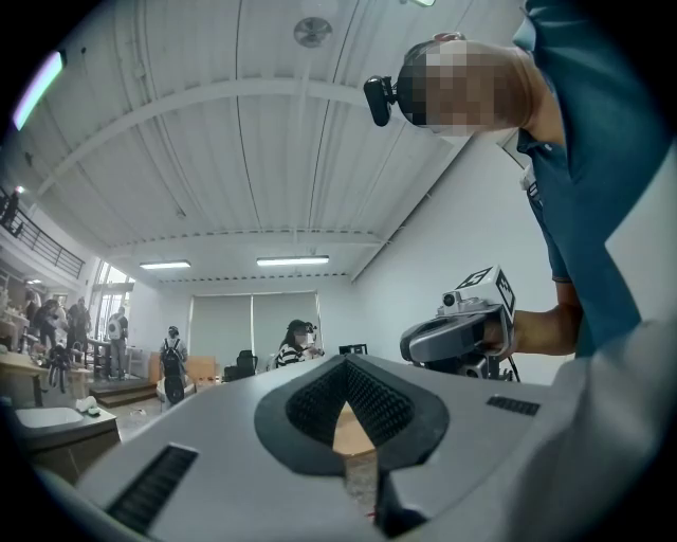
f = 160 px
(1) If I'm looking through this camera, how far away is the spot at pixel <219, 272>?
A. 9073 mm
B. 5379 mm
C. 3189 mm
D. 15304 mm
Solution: C
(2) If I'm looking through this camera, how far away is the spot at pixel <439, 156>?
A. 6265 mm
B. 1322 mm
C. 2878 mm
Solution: B
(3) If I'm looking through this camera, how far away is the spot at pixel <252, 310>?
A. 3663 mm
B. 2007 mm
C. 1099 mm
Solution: A
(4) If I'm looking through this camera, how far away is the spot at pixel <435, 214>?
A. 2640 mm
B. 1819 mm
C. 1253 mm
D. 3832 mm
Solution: B
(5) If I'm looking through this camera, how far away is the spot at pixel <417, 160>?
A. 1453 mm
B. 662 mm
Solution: A
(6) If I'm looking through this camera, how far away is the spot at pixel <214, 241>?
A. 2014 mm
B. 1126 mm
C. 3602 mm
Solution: A
